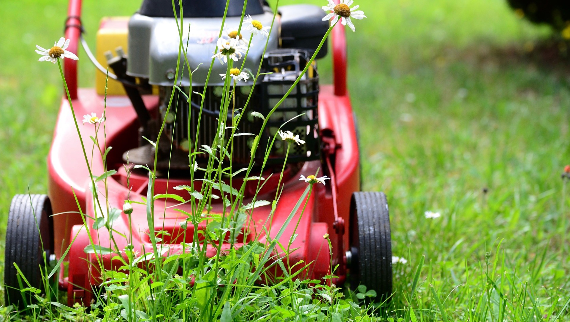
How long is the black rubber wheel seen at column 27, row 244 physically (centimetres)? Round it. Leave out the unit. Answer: 17
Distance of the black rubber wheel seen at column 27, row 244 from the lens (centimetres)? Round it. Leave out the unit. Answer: 137
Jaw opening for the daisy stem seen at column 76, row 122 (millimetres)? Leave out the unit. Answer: 3
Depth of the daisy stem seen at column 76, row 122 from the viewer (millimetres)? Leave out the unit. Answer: 1074
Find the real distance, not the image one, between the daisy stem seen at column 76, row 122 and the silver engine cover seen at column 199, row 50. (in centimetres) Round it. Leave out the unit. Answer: 37
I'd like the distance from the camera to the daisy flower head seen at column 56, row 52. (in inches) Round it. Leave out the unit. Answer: 42
